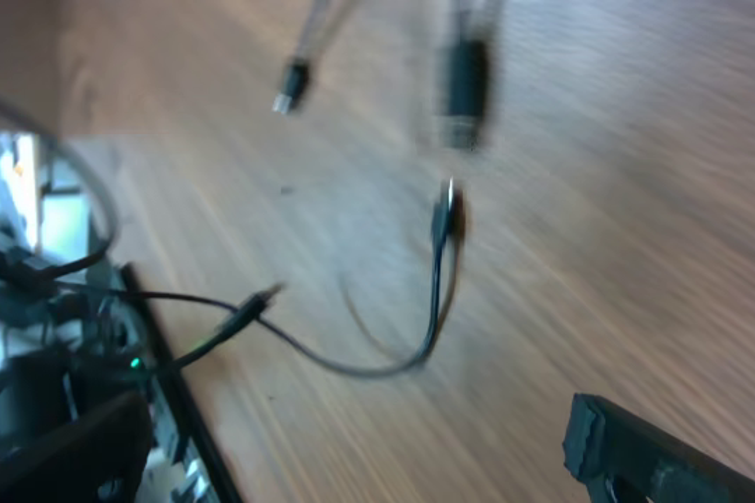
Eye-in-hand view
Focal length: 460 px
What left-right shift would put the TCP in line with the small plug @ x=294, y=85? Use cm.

4 left

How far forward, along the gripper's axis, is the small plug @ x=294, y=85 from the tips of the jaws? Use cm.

20

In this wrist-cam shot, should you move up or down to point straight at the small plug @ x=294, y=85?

up

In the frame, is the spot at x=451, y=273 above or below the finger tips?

above

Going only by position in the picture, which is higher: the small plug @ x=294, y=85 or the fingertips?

the small plug @ x=294, y=85

